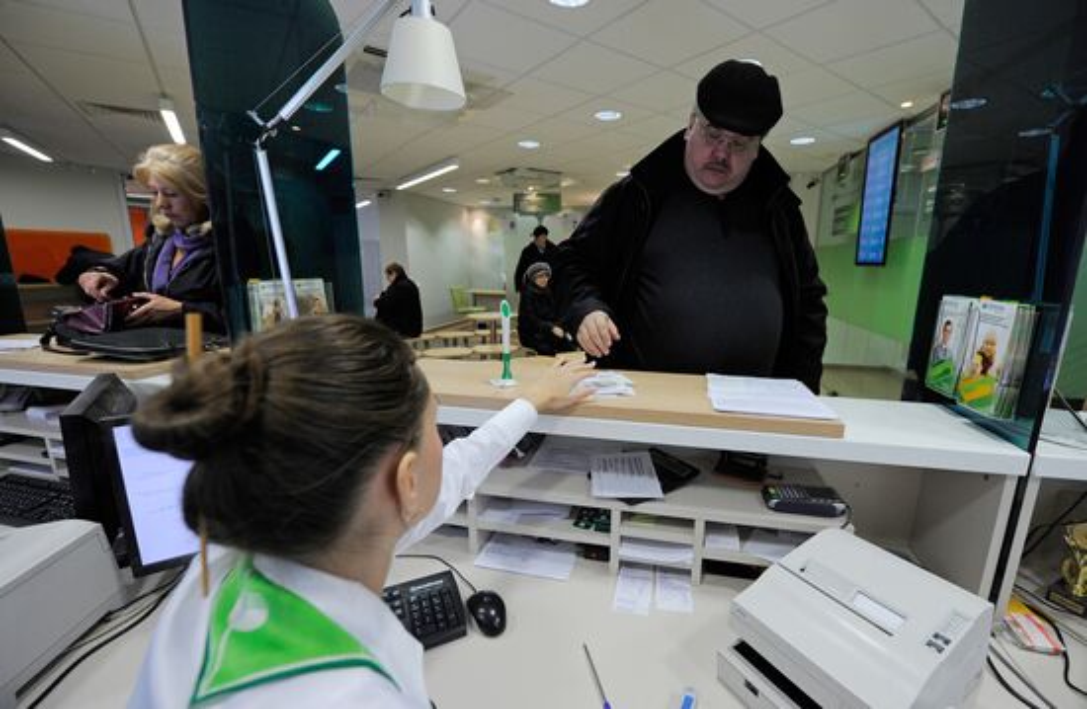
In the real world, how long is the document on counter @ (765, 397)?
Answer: 25 cm
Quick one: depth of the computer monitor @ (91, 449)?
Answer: 109 cm
